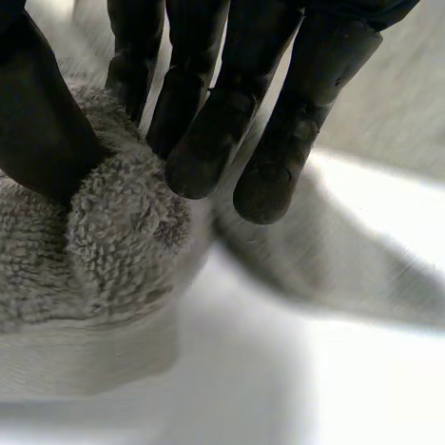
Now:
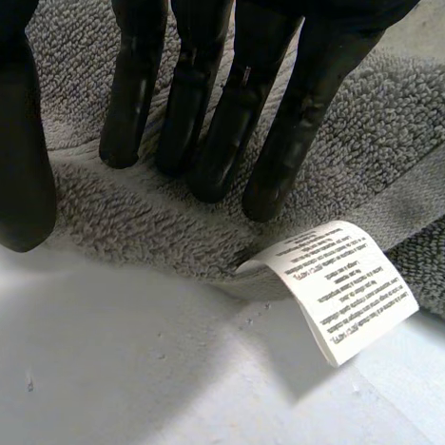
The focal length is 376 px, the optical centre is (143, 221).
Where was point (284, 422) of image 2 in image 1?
out of view
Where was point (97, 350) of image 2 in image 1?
out of view
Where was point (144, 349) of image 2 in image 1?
out of view
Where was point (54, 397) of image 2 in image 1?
out of view
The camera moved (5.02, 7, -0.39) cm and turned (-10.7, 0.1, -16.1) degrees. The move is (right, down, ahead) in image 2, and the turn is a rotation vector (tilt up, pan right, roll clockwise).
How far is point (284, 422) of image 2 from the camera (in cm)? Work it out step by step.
In image 1: out of view, so can't triangulate
Depth by eye: about 10.6 cm
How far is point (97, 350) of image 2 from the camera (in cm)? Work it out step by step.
In image 1: out of view, so can't triangulate
Depth by eye: about 10.3 cm
